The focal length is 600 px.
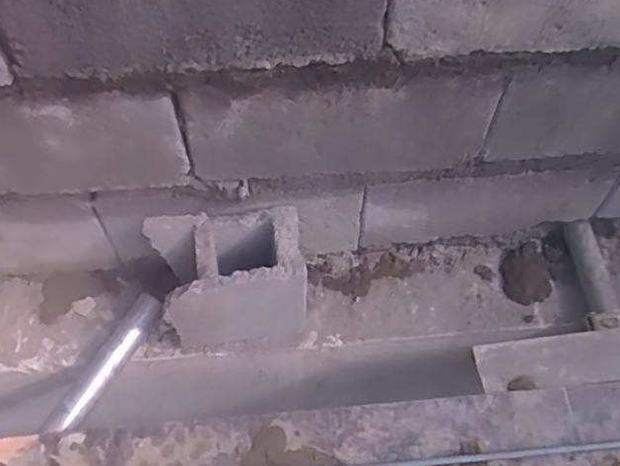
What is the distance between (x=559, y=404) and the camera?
784mm

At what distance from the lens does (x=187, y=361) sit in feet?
3.005

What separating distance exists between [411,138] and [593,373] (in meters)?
0.399

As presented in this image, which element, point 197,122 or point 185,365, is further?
point 185,365

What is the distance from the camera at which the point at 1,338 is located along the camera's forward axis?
897 millimetres

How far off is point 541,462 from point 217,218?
0.526 metres

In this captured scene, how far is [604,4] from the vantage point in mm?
620

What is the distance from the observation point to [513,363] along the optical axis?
0.822m

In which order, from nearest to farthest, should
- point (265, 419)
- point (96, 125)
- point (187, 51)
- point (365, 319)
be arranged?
point (187, 51) → point (96, 125) → point (265, 419) → point (365, 319)

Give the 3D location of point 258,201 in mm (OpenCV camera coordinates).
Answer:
(-71, -43, 838)

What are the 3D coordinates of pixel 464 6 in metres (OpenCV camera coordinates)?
(0.155, -0.226, 0.608)

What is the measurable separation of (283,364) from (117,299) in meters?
0.278

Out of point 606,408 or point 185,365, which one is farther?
point 185,365

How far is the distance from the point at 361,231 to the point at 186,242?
0.264m

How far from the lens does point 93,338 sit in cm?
90.9

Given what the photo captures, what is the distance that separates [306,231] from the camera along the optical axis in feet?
3.012

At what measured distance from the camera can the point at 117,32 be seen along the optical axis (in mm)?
597

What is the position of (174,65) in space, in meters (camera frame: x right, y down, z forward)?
(-0.142, -0.175, 0.634)

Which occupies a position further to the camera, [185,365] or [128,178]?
[185,365]

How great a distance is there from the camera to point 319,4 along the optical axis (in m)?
0.591

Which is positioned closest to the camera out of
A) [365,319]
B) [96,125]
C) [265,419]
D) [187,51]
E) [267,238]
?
[187,51]

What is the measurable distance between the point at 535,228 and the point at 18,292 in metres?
0.833

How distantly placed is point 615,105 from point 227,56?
1.567ft
